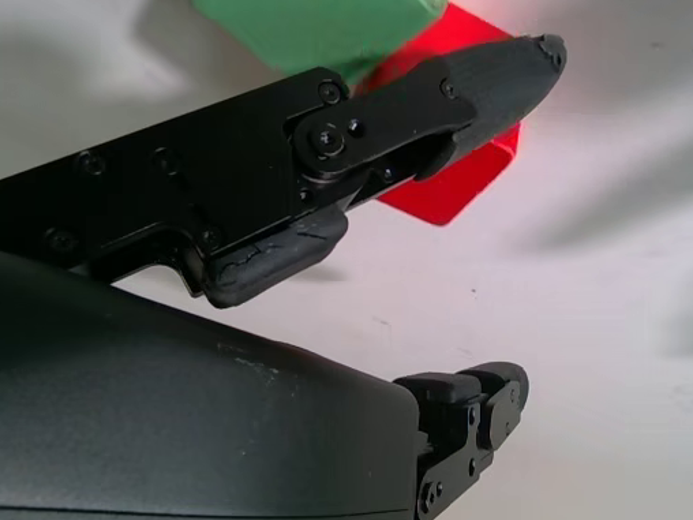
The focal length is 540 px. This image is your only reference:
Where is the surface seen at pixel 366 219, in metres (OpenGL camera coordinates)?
(0.011, 0.021, -0.282)

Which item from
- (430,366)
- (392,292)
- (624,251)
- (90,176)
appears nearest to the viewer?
(90,176)

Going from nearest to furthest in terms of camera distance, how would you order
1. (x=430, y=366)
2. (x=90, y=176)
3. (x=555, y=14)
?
1. (x=90, y=176)
2. (x=555, y=14)
3. (x=430, y=366)

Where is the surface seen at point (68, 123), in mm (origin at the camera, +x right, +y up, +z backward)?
(-145, 72, -287)

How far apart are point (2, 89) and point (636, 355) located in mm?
383

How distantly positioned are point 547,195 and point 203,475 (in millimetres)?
201

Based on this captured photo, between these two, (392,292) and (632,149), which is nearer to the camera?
(632,149)

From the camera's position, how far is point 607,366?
34.0 cm

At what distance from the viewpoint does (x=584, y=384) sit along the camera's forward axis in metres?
0.374

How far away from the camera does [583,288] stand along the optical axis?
277 millimetres

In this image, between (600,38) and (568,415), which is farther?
(568,415)

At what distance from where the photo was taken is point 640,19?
15.3 centimetres

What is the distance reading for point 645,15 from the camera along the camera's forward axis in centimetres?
15.1

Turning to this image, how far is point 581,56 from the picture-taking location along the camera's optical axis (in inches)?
6.62

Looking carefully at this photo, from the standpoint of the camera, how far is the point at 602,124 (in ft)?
0.615

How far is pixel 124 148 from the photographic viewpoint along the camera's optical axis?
0.257ft

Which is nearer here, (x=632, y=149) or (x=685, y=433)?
(x=632, y=149)

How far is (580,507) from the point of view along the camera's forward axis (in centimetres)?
59.8

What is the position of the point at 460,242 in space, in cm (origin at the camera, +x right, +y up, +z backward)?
(5.9, 0.9, -27.3)

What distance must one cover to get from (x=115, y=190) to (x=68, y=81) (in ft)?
0.718

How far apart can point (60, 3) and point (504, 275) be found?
238 millimetres

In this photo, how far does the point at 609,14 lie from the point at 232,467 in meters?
0.161

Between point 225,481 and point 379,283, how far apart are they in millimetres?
271
